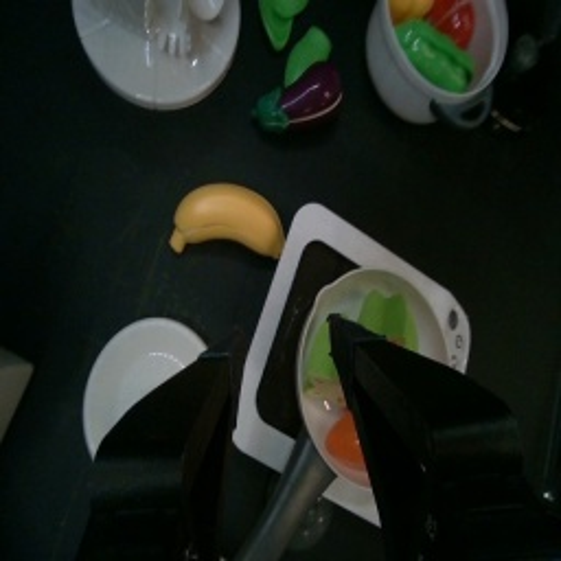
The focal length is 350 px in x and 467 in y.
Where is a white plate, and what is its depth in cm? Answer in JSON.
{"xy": [154, 44], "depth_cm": 27.6}
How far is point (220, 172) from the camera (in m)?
0.289
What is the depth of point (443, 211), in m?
0.321
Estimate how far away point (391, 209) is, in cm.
31.2
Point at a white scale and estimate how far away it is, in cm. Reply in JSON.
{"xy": [305, 275], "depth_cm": 26.5}
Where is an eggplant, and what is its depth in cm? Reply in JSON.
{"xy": [305, 99], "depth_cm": 27.8}
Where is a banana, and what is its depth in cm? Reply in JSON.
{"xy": [229, 213], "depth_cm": 26.1}
